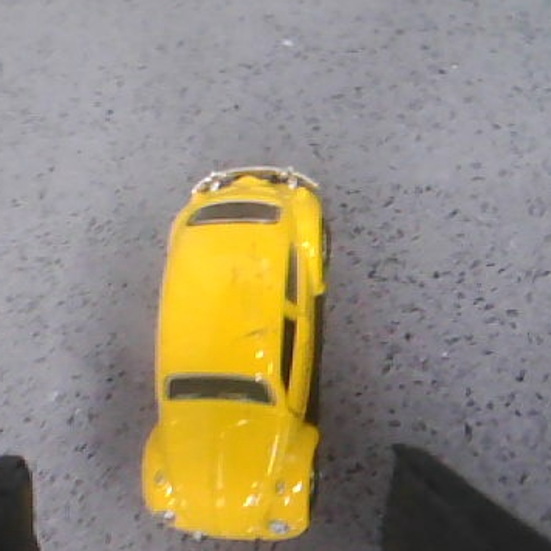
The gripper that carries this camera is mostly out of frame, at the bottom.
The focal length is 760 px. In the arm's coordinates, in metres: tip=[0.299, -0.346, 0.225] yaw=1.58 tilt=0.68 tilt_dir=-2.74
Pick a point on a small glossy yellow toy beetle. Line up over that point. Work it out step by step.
Small glossy yellow toy beetle: at (234, 438)
Spot straight below the gripper: (293, 541)
Offset right in the picture ~ -0.013 m
Offset up in the picture ~ 0.025 m
Picture right, in the arm's axes = (cos(yaw), sin(yaw)) = (cos(1.58), sin(1.58)) = (-0.009, 1.000)
Picture up, in the arm's axes = (-sin(yaw), cos(yaw)) = (-1.000, -0.009)
Move = offset right * picture right + offset up * picture up = -0.013 * (-0.009, 1.000) + 0.025 * (-1.000, -0.009) = (-0.025, -0.013) m
New position = tip + move = (0.299, -0.346) + (-0.025, -0.013) = (0.274, -0.359) m
Distance to move = sqrt((-0.025)**2 + (-0.013)**2) = 0.028 m
Lined up to begin with (within 0.02 m)? 0.028 >= 0.02, so no
